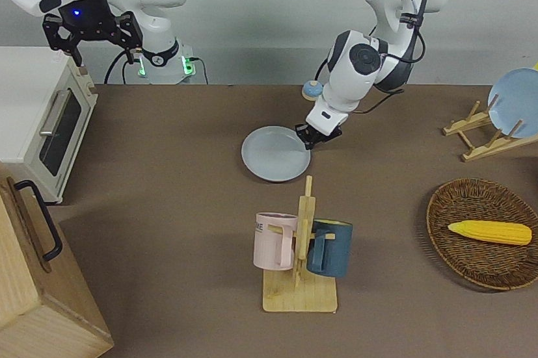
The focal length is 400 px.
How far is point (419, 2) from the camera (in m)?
0.85
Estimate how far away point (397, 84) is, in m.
0.89
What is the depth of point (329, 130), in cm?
88.0
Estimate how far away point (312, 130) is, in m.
1.00
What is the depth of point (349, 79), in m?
0.81
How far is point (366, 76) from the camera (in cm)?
79.4
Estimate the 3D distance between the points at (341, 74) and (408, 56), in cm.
17.6
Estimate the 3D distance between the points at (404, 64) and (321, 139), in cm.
28.0
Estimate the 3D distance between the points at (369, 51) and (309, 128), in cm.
25.9
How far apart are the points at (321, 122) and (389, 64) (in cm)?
19.3
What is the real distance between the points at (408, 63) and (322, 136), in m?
0.27
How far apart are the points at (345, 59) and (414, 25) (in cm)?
19.1
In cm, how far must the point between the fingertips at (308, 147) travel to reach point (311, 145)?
2.7
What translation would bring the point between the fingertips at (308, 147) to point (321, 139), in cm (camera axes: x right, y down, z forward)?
2.9, -1.9, -6.3
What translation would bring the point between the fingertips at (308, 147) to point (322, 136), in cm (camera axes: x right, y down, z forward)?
3.2, -2.5, -7.1
